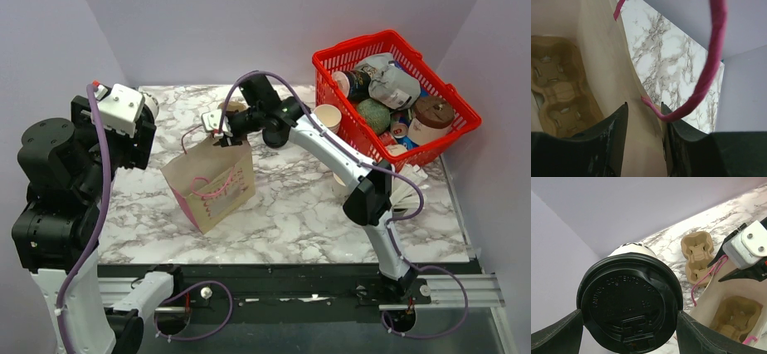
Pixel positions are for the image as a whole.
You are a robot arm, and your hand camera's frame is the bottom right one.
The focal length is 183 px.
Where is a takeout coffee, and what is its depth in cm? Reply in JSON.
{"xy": [630, 300], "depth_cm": 14.0}
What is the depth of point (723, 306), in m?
0.538
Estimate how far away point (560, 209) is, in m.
0.666
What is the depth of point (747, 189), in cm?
73.1
